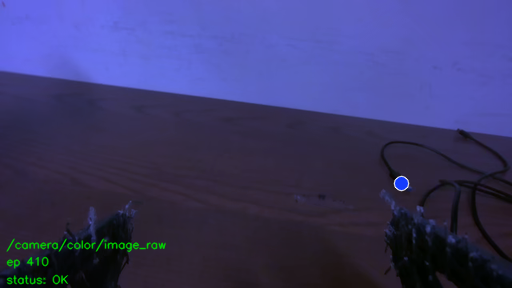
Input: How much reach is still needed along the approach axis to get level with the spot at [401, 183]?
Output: Still 263 mm.
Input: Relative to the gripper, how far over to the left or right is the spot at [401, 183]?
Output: About 225 mm to the right.
